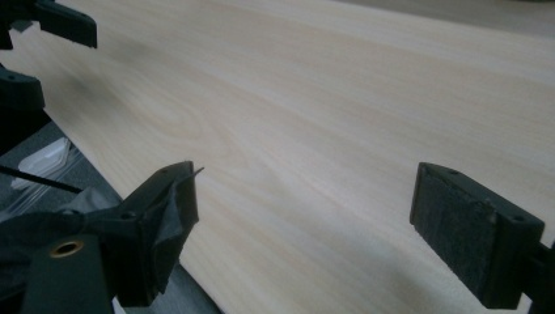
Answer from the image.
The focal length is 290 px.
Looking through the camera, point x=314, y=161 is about 16.4 cm away.
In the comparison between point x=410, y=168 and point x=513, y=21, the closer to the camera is point x=410, y=168.
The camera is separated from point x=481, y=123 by 15.0 cm.
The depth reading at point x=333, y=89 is 18.8 cm.
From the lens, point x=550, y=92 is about 14.9 cm away.
